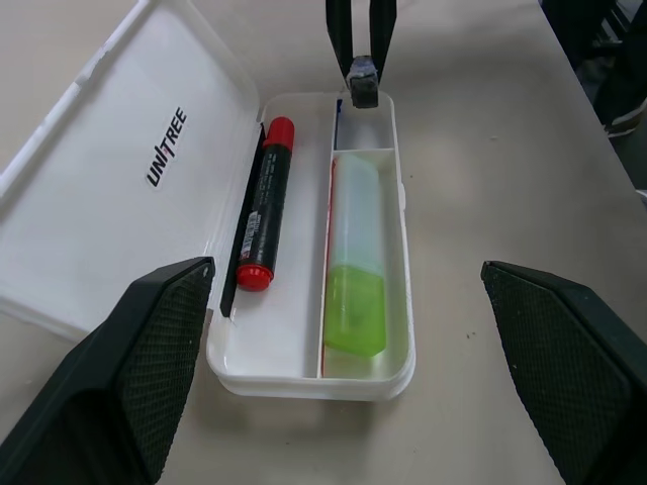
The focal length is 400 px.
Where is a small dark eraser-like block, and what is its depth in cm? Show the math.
Position in the image: (362, 80)
Opposite edges: (360, 57), (365, 107)
Size in the image = √((365 − 360)² + (107 − 57)²) = 50 px
Physical size ≈ 2.9 cm
Depth = focal length × physical size ÷ size in the image = 400 × 2.9 ÷ 50 = 23.2 cm
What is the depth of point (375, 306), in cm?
17.8
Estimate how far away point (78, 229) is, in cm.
13.7
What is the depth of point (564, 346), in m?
0.069
